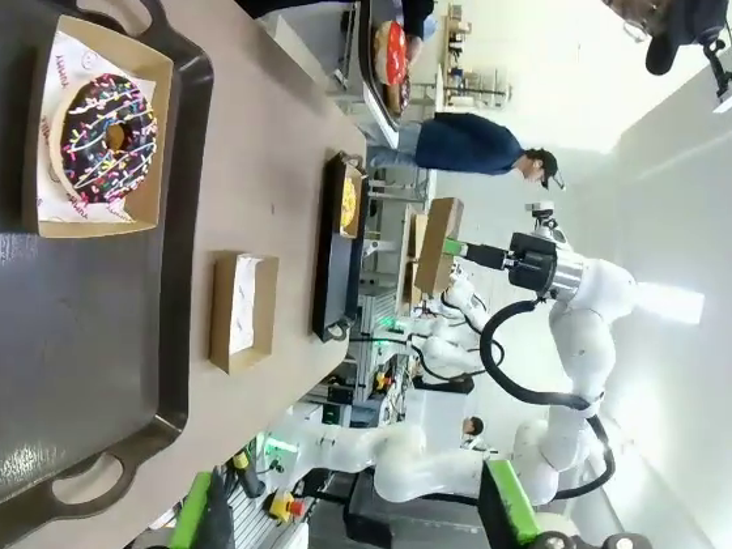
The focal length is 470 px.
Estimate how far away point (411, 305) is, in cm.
291.5
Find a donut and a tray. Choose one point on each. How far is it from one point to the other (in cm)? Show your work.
Donut: at (103, 147), depth ≈ 26.5 cm
Tray: at (339, 251), depth ≈ 99.9 cm
Gap across the image ≈ 12.7 cm
Depth gap = 99.9 - 26.5 = 73.4 cm
Distance = sqrt(gap across the image^2 + depth gap^2) = sqrt(12.7^2 + 73.4^2) = 74.5 cm
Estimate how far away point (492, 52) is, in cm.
424.2
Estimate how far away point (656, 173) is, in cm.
309.8
